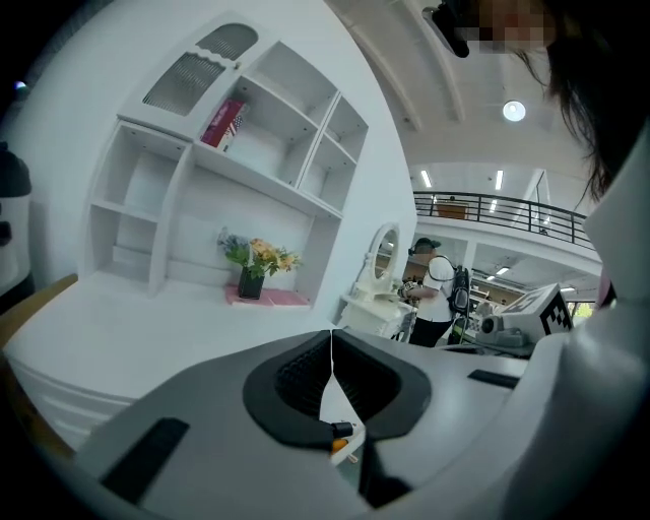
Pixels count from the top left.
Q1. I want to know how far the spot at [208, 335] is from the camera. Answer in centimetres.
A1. 32.5 cm.

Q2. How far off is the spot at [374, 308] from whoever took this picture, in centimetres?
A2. 120.8 cm.

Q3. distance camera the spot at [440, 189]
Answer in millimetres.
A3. 4672 mm.

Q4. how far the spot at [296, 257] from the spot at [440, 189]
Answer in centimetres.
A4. 646.7 cm.

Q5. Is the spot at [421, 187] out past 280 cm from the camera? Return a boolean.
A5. True

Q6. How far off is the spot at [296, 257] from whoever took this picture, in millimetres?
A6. 626 mm.

